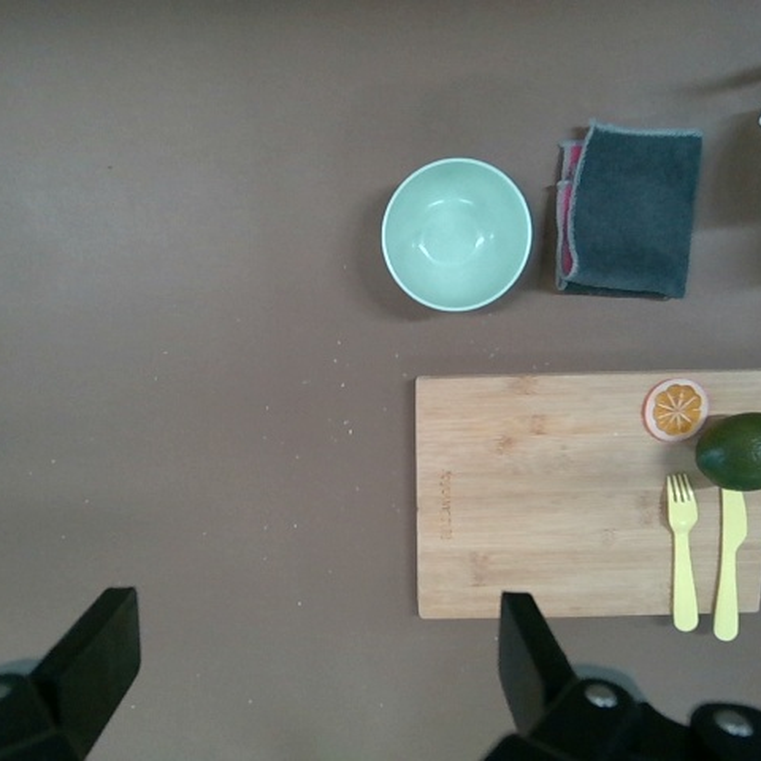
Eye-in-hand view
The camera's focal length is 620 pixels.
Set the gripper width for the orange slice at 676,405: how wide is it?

My estimate is 57 mm.

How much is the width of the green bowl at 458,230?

Something like 121 mm.

